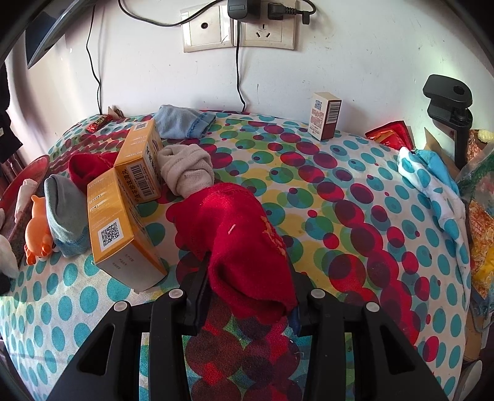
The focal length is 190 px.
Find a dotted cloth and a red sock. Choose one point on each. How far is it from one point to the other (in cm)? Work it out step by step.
Dotted cloth: pixel (354, 224), depth ≈ 14.7 cm
Red sock: pixel (223, 220), depth ≈ 8.7 cm
Offset in the image plane ≈ 10.5 cm
Depth offset = 14.7 - 8.7 = 6.0 cm
Total distance = √(offset in the image plane² + depth offset²) = √(10.5² + 6.0²) = 12.1 cm
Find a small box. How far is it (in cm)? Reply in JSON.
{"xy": [326, 106], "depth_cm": 19.1}
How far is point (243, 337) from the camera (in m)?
0.097
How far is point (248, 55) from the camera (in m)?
0.209
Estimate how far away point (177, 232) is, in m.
0.147
